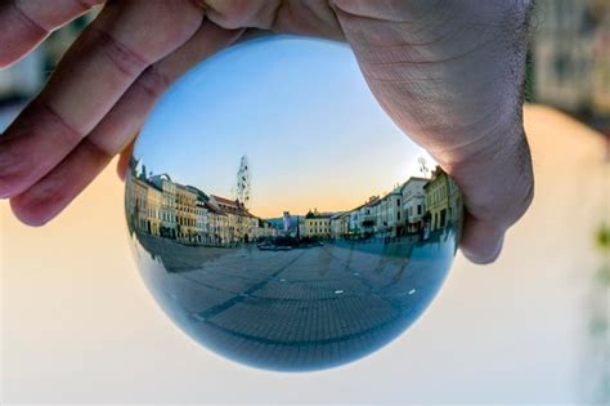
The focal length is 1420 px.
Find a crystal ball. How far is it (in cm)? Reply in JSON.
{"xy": [287, 208], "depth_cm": 37.1}
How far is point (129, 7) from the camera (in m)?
0.449
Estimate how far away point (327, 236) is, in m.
0.375
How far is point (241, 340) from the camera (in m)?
0.391
